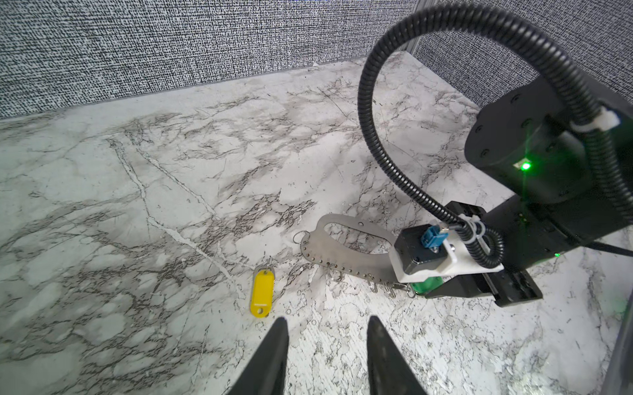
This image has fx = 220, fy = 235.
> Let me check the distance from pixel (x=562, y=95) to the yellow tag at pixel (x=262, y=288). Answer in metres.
~0.273 m
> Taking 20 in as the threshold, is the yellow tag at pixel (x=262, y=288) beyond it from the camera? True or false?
false
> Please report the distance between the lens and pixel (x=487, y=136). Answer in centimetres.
~15.9 cm
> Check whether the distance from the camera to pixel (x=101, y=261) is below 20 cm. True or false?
false
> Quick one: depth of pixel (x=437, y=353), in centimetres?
~25.7 cm
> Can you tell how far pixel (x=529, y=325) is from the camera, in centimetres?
~29.7 cm
